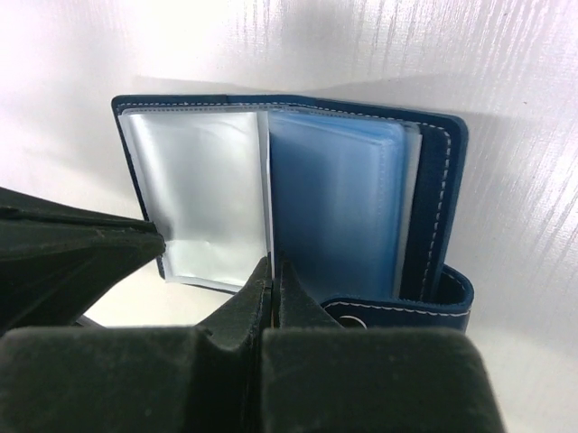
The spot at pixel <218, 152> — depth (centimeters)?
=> ~16.0 centimeters
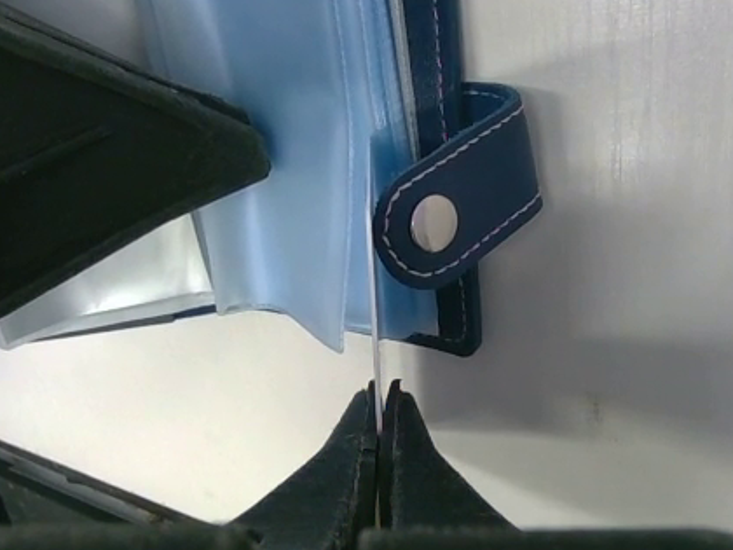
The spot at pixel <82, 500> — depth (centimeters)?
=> ~34.9 centimeters
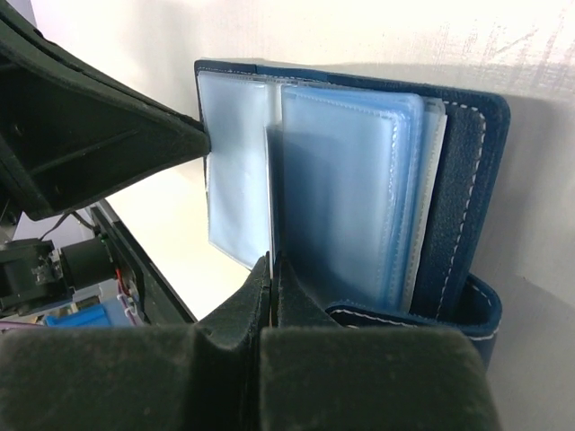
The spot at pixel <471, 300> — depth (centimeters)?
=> ~9.3 centimeters
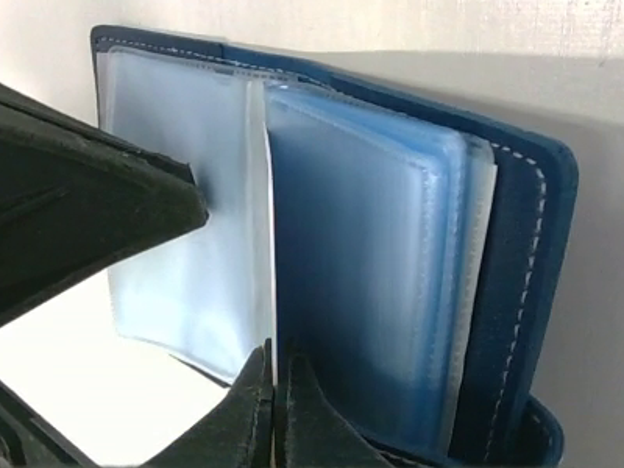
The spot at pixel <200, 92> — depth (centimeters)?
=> ~16.0 centimeters
